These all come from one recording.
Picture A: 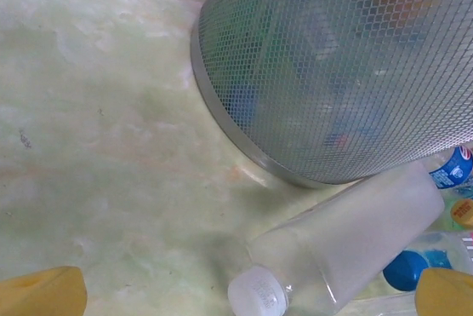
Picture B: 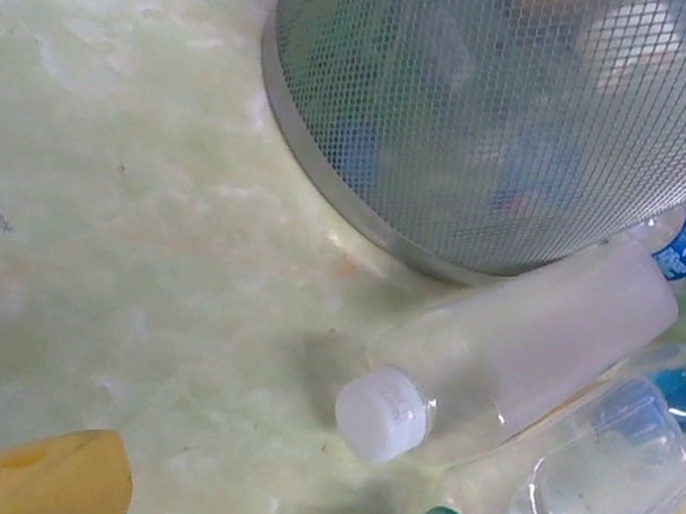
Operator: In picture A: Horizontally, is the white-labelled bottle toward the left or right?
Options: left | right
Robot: right
